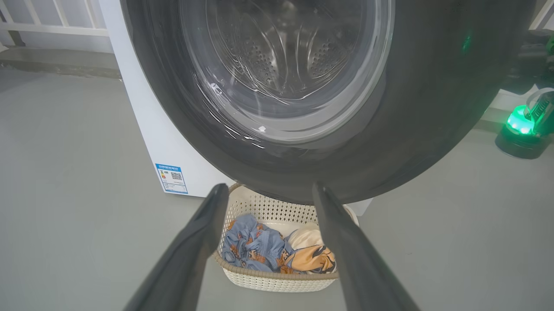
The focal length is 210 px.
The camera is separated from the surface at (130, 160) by 69.9 cm.
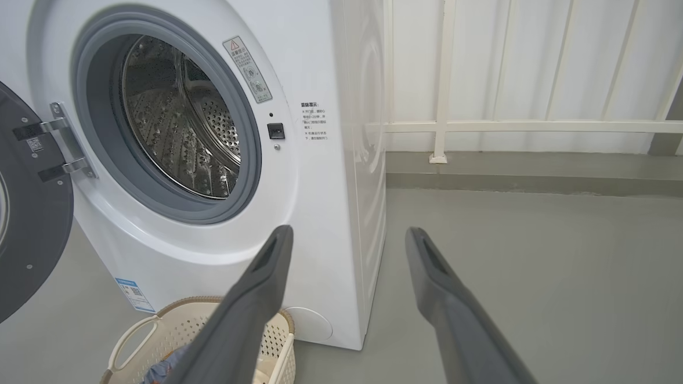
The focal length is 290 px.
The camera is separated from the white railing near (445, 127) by 113.4 cm.
